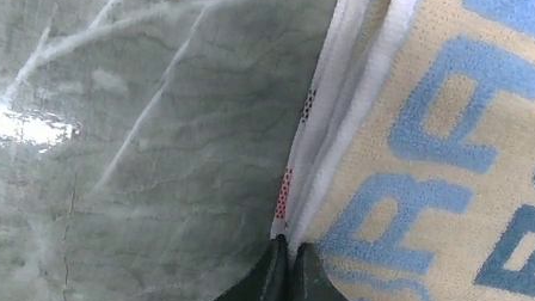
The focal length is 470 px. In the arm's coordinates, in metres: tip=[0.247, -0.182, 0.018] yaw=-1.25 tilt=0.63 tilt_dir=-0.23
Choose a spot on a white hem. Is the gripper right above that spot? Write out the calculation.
White hem: pixel (326, 98)
Going straight down, the gripper lands at: (285, 240)
Gap right in the image ≈ 0.010 m
Gap up in the image ≈ 0.048 m
Image right, in the arm's axes = (cos(yaw), sin(yaw)) = (cos(-1.25), sin(-1.25)) = (0.315, -0.949)
Image up, in the arm's axes = (-sin(yaw), cos(yaw)) = (0.949, 0.315)
Move = gap right × image right + gap up × image up = 0.010 × (0.315, -0.949) + 0.048 × (0.949, 0.315) = (0.049, 0.006) m
Target = tip + move = (0.247, -0.182) + (0.049, 0.006) = (0.296, -0.176) m
Length of the move = √(0.049² + 0.006²) = 0.049 m
Lined up (within 0.02 m)? 0.049 ≥ 0.02, so no
